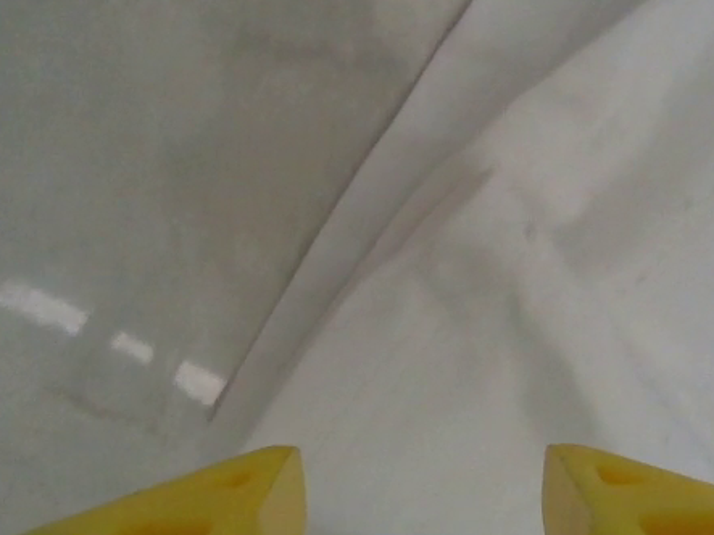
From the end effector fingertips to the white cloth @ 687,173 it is 8.9 cm.
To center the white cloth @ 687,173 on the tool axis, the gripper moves 5.8 cm right and 2.5 cm up.
